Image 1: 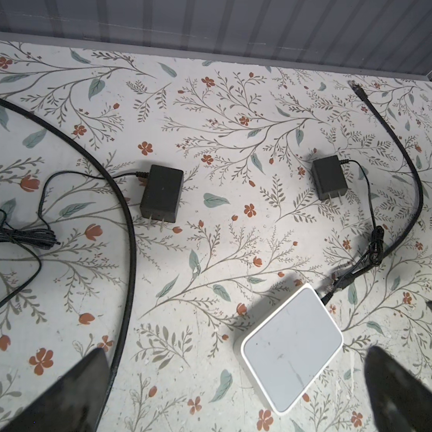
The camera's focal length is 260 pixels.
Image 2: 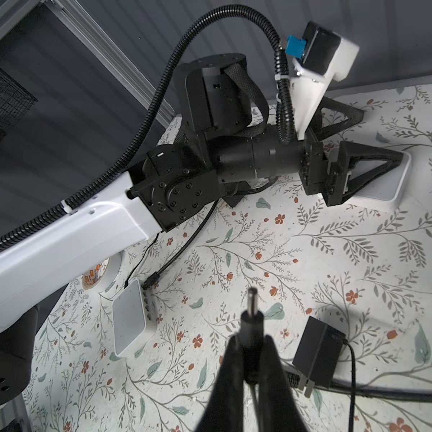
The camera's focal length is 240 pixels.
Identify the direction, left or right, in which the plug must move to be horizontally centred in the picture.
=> left
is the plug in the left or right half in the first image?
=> right
